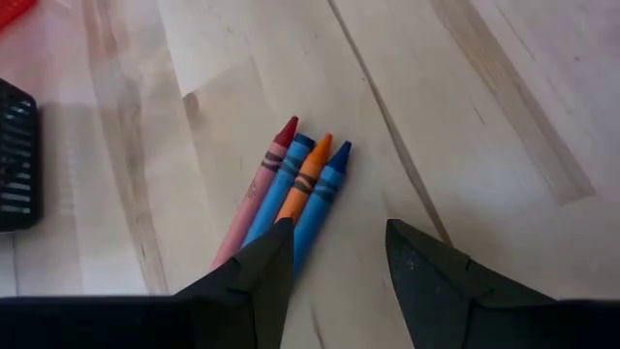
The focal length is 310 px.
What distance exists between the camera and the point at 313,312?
0.383 feet

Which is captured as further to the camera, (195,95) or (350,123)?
(195,95)

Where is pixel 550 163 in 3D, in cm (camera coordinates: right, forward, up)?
(7.5, 9.7, 0.4)

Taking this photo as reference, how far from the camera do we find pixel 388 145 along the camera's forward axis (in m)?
0.117

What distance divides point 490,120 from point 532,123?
12 millimetres

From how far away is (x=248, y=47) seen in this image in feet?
0.488

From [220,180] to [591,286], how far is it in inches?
5.35

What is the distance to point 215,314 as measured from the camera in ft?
0.131

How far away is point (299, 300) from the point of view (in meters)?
0.119

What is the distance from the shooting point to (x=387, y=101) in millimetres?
120

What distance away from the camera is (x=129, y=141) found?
168 millimetres

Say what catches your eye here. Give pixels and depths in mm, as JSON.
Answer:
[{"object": "pale wood-grain table", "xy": [465, 116], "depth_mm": 109}]

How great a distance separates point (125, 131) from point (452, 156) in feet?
0.539

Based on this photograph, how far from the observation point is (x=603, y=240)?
90 millimetres

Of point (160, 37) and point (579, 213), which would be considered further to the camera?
point (160, 37)

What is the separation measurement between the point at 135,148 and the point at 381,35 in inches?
5.30

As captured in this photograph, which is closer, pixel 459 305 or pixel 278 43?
pixel 459 305

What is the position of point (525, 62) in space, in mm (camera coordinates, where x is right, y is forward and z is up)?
(72, 105, 39)
